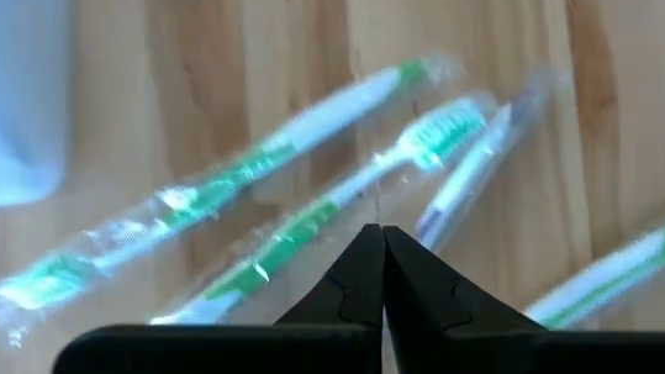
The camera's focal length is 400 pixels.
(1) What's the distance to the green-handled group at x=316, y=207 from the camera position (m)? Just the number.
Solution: 0.154
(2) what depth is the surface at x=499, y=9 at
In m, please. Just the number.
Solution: 0.156
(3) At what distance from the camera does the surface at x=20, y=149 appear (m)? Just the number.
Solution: 0.152
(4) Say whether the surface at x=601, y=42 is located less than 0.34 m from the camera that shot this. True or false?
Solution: True.
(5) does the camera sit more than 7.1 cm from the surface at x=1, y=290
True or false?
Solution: True.
